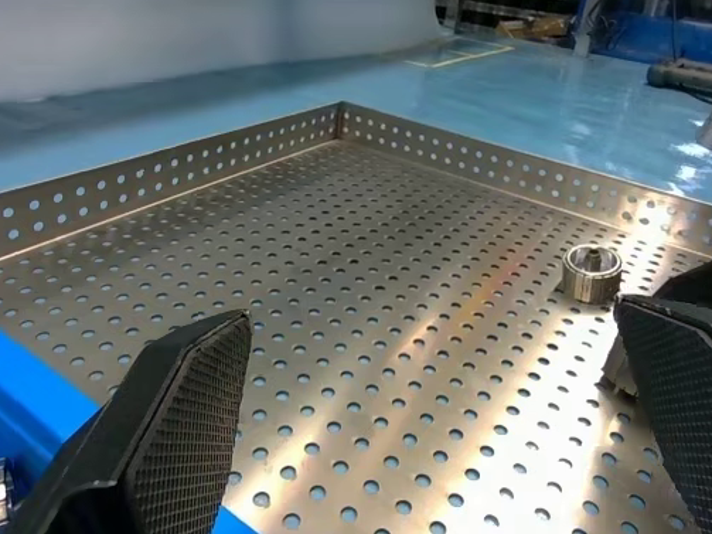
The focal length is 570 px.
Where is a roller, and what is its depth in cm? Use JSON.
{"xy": [589, 274], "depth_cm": 33.2}
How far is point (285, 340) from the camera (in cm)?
28.4
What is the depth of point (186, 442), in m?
0.075
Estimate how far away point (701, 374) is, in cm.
7.9
